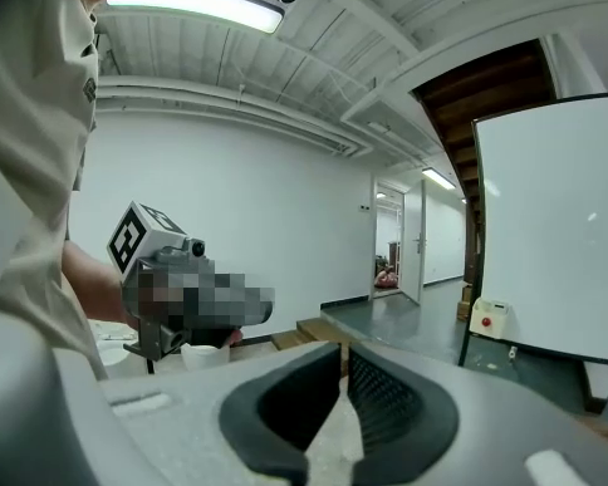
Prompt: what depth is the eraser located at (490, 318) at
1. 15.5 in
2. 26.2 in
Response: 1.

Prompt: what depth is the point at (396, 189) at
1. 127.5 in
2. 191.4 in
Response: 1.

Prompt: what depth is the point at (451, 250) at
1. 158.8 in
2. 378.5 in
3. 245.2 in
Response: 1.

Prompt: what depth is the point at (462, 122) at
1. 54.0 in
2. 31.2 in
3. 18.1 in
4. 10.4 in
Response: 1.

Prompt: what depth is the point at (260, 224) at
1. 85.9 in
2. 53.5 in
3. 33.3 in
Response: 1.

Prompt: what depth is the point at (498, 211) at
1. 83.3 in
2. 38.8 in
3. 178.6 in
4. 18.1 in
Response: 4.

